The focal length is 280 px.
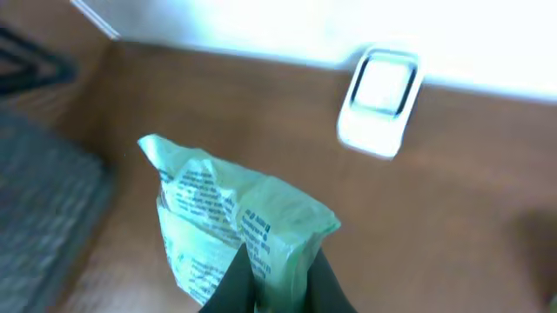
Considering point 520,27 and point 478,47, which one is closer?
point 520,27

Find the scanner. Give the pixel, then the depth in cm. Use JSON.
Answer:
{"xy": [381, 99], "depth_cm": 38.1}

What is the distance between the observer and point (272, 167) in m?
0.48

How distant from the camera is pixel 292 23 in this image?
0.48 m

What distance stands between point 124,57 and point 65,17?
0.571ft

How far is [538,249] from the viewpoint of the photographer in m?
0.32

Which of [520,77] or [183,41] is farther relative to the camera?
[183,41]

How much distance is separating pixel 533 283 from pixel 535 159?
0.495ft

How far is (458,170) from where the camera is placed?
37.9cm

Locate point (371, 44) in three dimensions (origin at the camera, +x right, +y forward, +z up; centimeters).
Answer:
(15.0, 44.2, 17.4)

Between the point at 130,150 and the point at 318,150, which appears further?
the point at 130,150

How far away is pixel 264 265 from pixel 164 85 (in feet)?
2.23

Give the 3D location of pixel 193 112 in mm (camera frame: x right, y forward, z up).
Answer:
(-174, 597, 91)

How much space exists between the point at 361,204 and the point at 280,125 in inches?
7.79

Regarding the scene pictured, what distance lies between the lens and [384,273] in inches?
14.15

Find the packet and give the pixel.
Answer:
(228, 230)

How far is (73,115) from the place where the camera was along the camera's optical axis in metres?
0.75

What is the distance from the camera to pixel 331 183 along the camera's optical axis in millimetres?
431

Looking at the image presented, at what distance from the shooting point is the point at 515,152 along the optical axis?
0.36 metres
